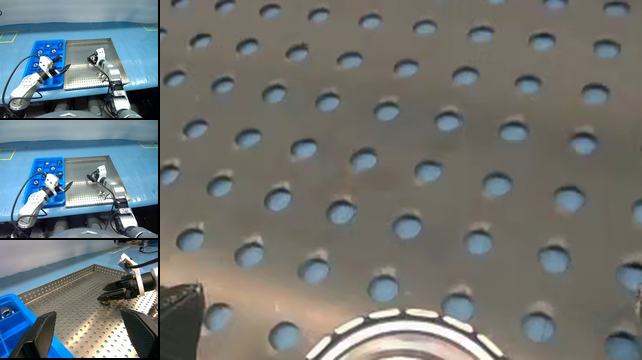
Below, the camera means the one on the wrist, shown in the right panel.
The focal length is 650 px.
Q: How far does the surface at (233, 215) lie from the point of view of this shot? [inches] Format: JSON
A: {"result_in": 5.9}
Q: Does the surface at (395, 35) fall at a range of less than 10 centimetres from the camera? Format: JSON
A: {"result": false}
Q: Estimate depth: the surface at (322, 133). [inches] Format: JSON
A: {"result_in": 6.4}
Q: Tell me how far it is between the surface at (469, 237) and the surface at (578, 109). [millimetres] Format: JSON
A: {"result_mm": 45}
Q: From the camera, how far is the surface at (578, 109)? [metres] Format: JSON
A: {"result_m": 0.162}
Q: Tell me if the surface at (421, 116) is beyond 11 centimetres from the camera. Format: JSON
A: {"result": true}
